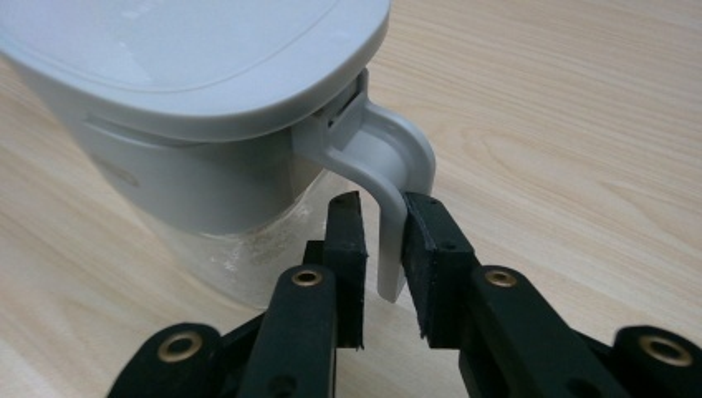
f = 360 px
(1) Please tell me the depth of point (601,40) as seen from the camera. In cm, please. Use a full sentence.
Solution: Measured from the camera, point (601,40) is 29 cm away.
(2) whats closer to the camera point (631,73) or point (679,158)
Use a full sentence.
Solution: Weighing point (631,73) against point (679,158) for camera distance, the nearer is point (679,158).
(3) From the viewpoint of this shot, is point (578,183) under 8 cm away? Answer yes or no.
Solution: no
(4) What is the Euclidean distance between point (631,73) and point (679,158)? In cm, please. Use a full sentence.
Solution: Point (679,158) lies at a distance from point (631,73) of about 8 cm.
(5) How far away does point (489,314) sit from the point where this was shot? In cm, please. Use a full sentence.
Solution: The z-distance from the camera to point (489,314) is 6 cm.
(6) What's the z-distance of point (373,370) from the camera? In cm, please. Use a full sentence.
Solution: The photo places point (373,370) at a depth of 14 cm.
